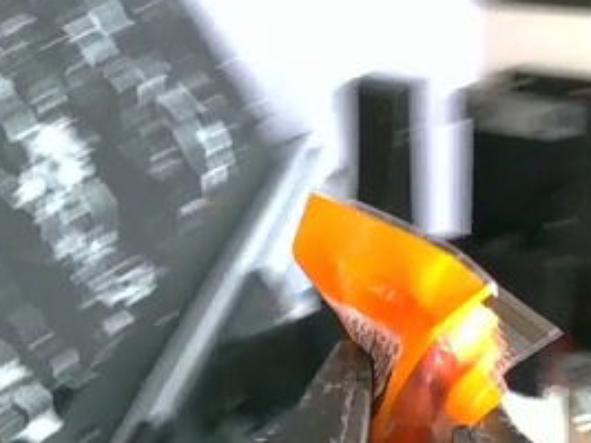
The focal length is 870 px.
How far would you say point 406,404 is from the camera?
119 mm

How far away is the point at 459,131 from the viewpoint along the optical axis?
9.46 inches

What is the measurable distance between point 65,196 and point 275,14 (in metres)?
0.32

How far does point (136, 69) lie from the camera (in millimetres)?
602

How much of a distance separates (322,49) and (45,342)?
40.4 cm

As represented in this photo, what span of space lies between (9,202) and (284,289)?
0.23m

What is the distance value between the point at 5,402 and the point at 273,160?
0.36 meters

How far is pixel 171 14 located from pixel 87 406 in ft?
1.08

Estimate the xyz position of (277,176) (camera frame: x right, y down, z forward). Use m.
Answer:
(-0.012, -0.037, 0.725)

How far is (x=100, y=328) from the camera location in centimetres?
47.7

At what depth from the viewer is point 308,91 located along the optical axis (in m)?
0.78

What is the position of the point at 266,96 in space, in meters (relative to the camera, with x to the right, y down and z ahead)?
(-0.022, -0.107, 0.758)

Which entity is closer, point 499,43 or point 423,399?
point 423,399

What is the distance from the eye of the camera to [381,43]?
739 mm

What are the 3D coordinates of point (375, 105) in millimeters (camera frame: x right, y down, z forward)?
(22, -31, 229)

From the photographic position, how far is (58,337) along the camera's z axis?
449mm

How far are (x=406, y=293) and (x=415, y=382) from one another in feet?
0.04

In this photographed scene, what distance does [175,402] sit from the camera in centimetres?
49.4

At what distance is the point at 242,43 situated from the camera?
0.74 metres
